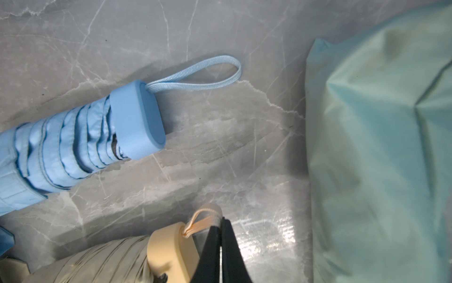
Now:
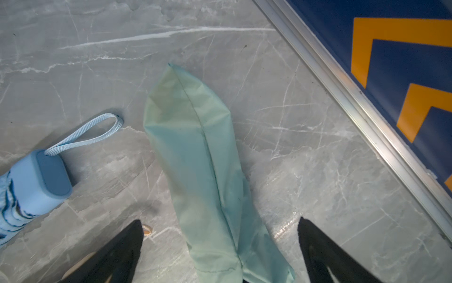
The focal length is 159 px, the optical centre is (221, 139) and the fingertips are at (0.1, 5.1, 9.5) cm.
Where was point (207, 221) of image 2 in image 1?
[410, 254]
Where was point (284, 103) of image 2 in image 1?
out of view
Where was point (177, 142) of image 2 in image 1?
[376, 120]
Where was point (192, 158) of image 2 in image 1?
[399, 152]
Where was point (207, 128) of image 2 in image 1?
[428, 112]
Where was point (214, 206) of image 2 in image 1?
[428, 232]
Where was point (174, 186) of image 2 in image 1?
[340, 178]
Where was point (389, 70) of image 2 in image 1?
out of view
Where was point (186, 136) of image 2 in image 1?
[389, 115]
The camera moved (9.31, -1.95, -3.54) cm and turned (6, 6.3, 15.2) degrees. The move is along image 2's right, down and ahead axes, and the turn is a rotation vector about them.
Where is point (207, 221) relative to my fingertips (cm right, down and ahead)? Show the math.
Match in image 1: (410, 254)
Lens distortion: small
Corrected for the turn = (410, 254) rotated by (-6, -6.3, -15.2) degrees = (405, 215)
Parallax in x = 405 - 207 = 198 px
Pixels from centre = 405 - 221 = 184 px
Depth = (focal length · move right - pixels from centre · move ahead) / parallax = (159 · 9.31 - 184 · (-3.54)) / 198 = (1480.29 - (-651.36)) / 198 = 2131.65 / 198 = 10.8 cm
Right of the camera ≈ -1.0 cm
Down from the camera ≈ 5.2 cm
Offset = (right, down, depth) - fingertips = (-1.0, 5.2, 10.8) - (0.1, 5.1, 9.5) = (-1.1, 0.1, 1.3) cm
Between the fingers? maybe
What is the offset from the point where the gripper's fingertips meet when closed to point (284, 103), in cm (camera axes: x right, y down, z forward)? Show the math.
Match in image 1: out of view, so can't triangulate
Depth ≈ 16.2 cm
Right of the camera ≈ 6.4 cm
Down from the camera ≈ -3.4 cm
Offset = (right, down, depth) - fingertips = (6.4, -3.4, 16.2) - (0.1, 5.1, 9.5) = (6.3, -8.5, 6.7) cm
Between the fingers? no
